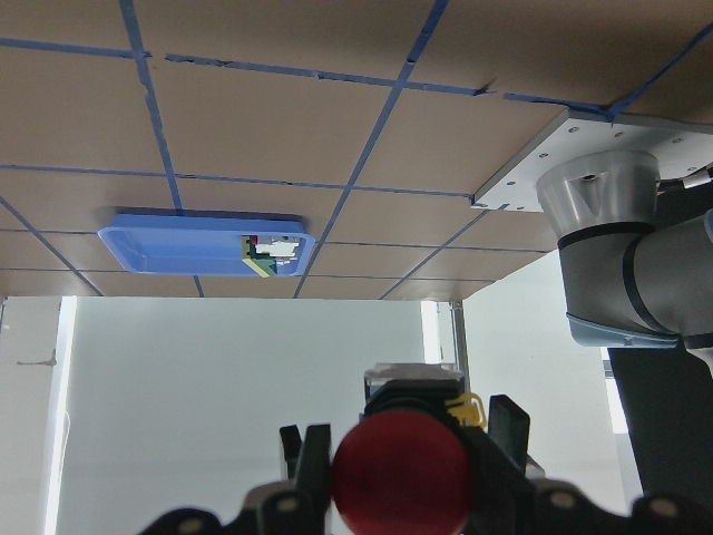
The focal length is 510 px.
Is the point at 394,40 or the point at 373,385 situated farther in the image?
the point at 394,40

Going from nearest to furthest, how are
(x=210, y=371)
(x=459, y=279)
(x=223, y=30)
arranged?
(x=223, y=30)
(x=459, y=279)
(x=210, y=371)

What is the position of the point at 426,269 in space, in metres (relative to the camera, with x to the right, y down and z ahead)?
(0.142, 0.011, 1.165)

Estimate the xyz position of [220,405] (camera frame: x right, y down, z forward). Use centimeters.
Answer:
(-62.2, 61.3, 223.9)

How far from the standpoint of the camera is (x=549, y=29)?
440 mm

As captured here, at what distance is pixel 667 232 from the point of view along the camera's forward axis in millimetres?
559

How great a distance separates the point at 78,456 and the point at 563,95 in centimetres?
233.9

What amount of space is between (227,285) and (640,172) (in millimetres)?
891

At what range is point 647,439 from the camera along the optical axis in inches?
53.42

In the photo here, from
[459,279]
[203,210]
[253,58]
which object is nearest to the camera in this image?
[253,58]

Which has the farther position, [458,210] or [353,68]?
[458,210]

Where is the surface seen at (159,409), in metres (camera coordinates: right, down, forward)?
(-0.871, 0.623, 2.205)

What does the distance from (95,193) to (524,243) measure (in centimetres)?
75.7

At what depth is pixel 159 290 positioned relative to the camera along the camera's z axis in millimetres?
1251

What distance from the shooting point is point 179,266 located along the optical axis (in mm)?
1002

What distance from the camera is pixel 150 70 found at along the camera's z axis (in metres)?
0.47

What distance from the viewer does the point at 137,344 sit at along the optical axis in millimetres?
2231

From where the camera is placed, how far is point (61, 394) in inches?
85.24

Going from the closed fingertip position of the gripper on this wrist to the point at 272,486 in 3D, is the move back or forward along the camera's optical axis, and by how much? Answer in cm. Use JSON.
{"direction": "back", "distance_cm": 3.9}

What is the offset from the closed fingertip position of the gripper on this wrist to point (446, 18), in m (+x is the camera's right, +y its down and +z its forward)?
(0.057, -0.262, 0.263)

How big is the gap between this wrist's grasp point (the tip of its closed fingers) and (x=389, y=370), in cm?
4.4

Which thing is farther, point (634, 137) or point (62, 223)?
point (62, 223)

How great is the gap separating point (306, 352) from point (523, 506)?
2.25m

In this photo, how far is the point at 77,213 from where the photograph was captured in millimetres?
770

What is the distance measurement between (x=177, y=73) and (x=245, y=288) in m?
0.82

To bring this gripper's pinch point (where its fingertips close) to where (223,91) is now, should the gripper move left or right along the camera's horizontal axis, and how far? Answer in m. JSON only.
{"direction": "left", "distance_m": 0.147}

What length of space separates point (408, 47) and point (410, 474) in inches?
16.00
